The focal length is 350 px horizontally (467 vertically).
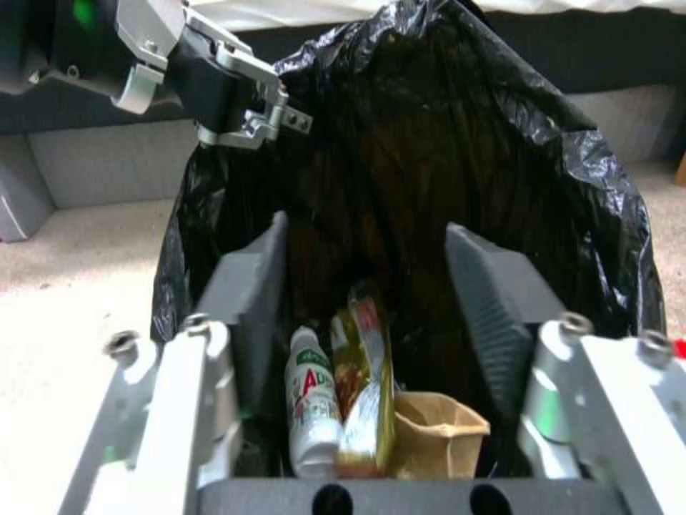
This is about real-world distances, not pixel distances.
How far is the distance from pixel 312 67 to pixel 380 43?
4.8cm

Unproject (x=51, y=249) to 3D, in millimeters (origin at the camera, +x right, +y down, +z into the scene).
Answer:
(-663, -12, 780)

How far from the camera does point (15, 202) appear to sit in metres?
0.76

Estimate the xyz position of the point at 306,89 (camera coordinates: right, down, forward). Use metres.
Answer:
(-0.026, -0.089, 0.246)

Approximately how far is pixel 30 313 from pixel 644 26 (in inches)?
51.76

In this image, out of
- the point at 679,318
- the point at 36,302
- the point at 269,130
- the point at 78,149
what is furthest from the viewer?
the point at 78,149

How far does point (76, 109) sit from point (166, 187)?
232mm

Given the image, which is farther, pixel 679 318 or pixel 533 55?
pixel 533 55

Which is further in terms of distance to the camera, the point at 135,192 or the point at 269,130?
the point at 135,192

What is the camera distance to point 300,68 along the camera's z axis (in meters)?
0.24

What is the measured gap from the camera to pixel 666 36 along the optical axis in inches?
29.70

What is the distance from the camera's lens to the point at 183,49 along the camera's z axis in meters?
0.18

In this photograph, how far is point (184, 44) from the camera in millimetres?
185

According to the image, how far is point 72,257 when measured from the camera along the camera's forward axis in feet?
2.50

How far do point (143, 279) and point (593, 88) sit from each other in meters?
1.04

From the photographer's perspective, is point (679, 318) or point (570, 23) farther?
point (570, 23)

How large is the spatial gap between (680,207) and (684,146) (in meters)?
0.25

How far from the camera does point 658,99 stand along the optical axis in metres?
0.84

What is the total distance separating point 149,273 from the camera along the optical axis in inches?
28.13

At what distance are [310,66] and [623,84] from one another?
2.951ft

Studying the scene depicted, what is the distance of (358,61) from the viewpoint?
240 millimetres

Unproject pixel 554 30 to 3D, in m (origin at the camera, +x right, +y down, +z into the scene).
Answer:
(0.439, -0.354, 0.713)

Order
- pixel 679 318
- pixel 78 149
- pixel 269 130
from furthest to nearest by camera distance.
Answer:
1. pixel 78 149
2. pixel 679 318
3. pixel 269 130
